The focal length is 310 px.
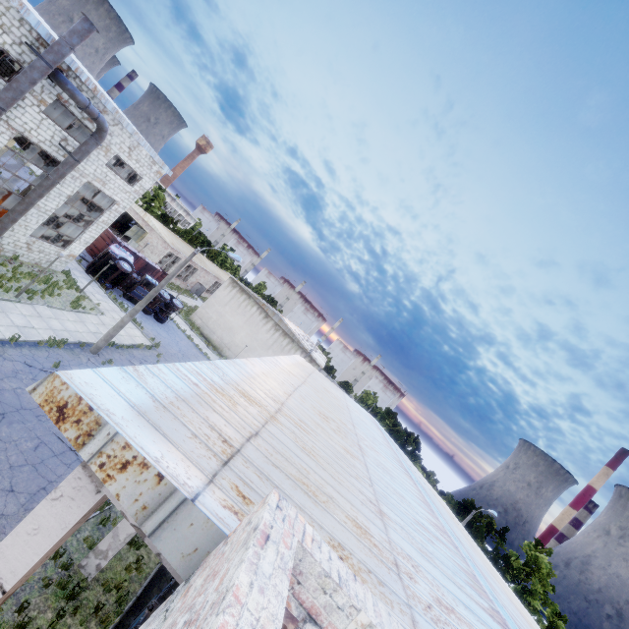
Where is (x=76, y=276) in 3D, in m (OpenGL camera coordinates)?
(-19.21, 3.05, -25.34)

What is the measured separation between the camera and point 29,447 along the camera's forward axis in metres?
11.4

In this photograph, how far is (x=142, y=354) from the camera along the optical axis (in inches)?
938

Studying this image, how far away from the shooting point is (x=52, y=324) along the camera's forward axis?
59.2 feet

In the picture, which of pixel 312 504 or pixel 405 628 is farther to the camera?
pixel 312 504

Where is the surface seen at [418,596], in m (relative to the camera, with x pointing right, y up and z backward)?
(1.28, -3.47, -3.88)

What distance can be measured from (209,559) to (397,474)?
9.00 metres

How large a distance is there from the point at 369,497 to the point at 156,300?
30375 millimetres

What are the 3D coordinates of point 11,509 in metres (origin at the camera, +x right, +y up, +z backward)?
(-9.10, -5.85, -9.44)

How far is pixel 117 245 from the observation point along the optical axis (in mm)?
29625

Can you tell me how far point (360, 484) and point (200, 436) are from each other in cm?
402

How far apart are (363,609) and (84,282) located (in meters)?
30.6

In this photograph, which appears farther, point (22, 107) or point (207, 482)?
point (22, 107)

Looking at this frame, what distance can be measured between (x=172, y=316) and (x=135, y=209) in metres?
19.5

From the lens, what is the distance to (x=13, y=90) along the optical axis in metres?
13.6

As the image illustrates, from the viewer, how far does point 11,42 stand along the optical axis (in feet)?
43.9

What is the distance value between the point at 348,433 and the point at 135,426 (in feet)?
26.6

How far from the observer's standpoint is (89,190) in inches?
955

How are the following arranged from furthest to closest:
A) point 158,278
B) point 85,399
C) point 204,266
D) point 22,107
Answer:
1. point 204,266
2. point 158,278
3. point 22,107
4. point 85,399

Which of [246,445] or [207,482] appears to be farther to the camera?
[246,445]

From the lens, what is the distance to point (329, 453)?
6.54 meters

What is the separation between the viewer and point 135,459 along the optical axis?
259 cm

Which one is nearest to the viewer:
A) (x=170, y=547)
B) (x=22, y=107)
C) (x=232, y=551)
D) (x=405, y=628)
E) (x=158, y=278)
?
(x=232, y=551)
